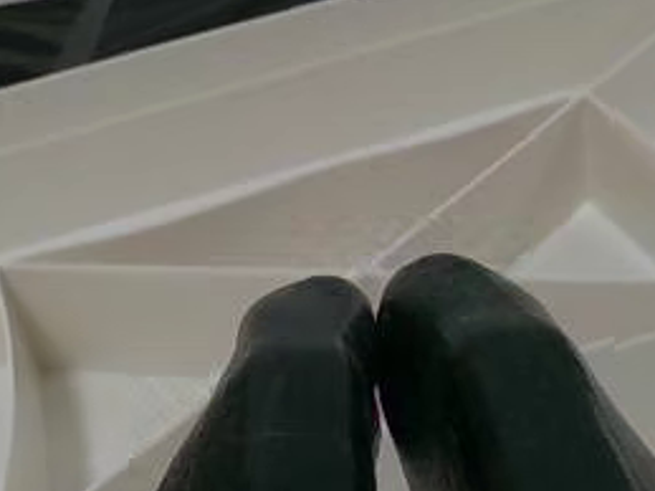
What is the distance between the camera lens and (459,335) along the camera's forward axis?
7.9cm

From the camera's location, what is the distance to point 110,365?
225 millimetres

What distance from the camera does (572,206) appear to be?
24.9 centimetres

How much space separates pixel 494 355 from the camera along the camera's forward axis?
0.245 ft

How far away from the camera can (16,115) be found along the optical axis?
1.006 ft

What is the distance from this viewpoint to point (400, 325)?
0.295ft

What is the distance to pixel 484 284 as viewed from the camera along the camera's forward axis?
89 mm

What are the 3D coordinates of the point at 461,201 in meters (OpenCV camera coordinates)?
(0.031, -0.010, 0.241)

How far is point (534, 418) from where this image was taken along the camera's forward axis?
2.69 inches

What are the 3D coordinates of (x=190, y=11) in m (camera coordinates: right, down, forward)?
(-0.075, -0.127, 0.560)

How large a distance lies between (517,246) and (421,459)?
0.168m

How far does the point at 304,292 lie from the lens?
0.098 meters

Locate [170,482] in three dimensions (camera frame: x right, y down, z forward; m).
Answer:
(-0.011, 0.016, 0.070)
